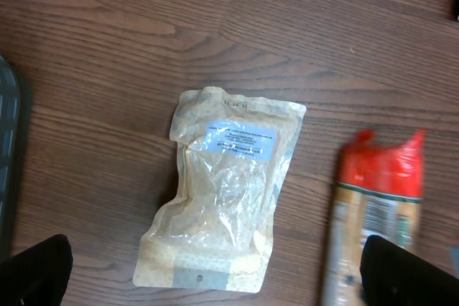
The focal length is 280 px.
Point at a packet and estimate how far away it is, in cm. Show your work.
Location: (206, 245)
Edge pixels: (196, 287), (242, 96)
Span in pixels = √((242 − 196)² + (287 − 96)²) = 196 px
True span ≈ 22.3 cm
Depth = focal length × true span ÷ span in pixels = 280 × 22.3 ÷ 196 = 31.9 cm
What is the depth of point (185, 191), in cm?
29.4
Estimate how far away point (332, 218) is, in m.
0.335
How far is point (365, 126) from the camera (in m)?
0.322
